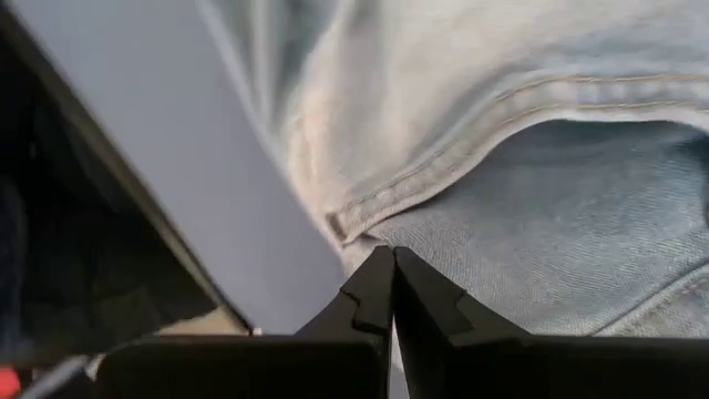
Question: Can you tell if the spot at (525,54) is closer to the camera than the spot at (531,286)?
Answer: Yes.

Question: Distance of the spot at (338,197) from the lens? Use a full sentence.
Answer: Relative to the camera, the spot at (338,197) sits at a depth of 17.7 cm.

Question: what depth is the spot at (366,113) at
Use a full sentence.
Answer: The range from the camera to the spot at (366,113) is 16.3 cm.

